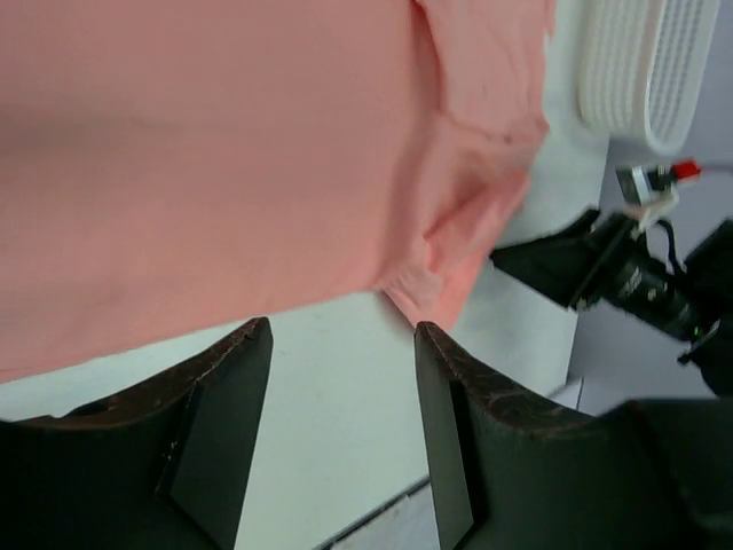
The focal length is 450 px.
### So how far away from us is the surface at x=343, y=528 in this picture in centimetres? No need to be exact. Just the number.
43

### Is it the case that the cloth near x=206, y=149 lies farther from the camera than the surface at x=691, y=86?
No.

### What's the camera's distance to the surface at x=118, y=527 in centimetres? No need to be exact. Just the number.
6

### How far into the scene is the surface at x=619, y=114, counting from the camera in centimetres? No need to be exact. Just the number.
53

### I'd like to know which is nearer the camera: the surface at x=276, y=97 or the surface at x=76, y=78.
surface at x=76, y=78

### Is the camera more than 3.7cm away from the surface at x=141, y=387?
Yes.

